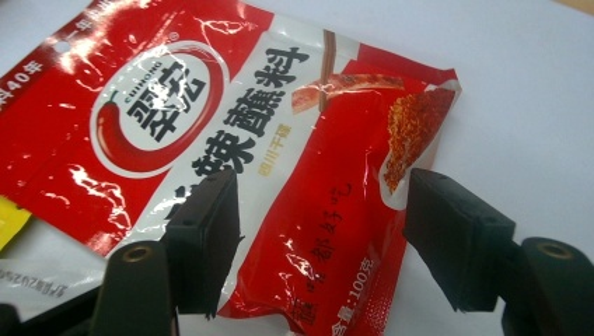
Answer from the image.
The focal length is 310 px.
Identify the one closer to the camera: the spot at pixel column 576, row 261 or the spot at pixel column 485, row 161.
spot at pixel column 576, row 261
camera distance: the spot at pixel column 505, row 231 less than the spot at pixel column 392, row 172? Answer yes or no.
yes
In this picture, how far from the camera is the red sauce packet at column 231, row 140? (Unit: cm) Leave out the unit.
15.1
Say the depth of the spot at pixel column 454, row 200. (Unit: cm) Leave out the unit.
7.5
